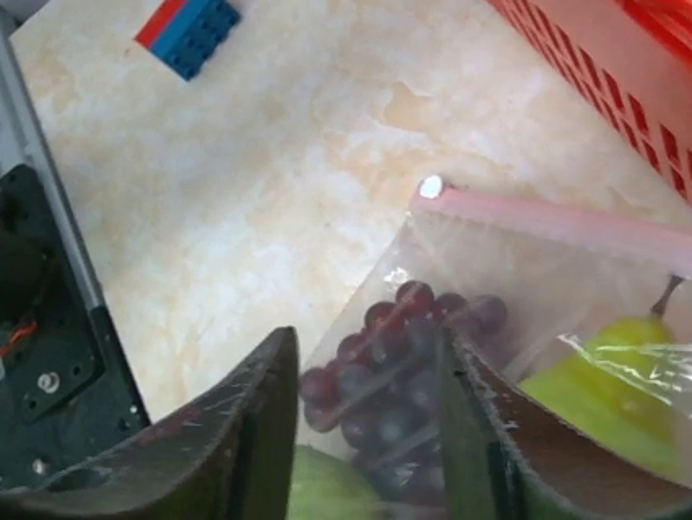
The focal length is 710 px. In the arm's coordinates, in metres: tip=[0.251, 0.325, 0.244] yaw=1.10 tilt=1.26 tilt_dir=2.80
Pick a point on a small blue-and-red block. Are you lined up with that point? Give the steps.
Small blue-and-red block: pixel (187, 26)
Where the gripper would land if lowered vertically: (535, 438)
Gap right in the image: about -0.217 m
Gap up in the image: about 0.280 m
Image right, in the arm's axes = (cos(yaw), sin(yaw)) = (cos(1.10), sin(1.10)) = (0.454, 0.891)
Image up, in the arm's axes = (-sin(yaw), cos(yaw)) = (-0.891, 0.454)
Move = gap right * image right + gap up * image up = -0.217 * (0.454, 0.891) + 0.280 * (-0.891, 0.454) = (-0.348, -0.066) m
New position = tip + move = (0.251, 0.325) + (-0.348, -0.066) = (-0.097, 0.259) m
Distance to move = sqrt((-0.348)^2 + (-0.066)^2) = 0.354 m
Lined up (within 0.02 m)? 0.354 >= 0.02, so no
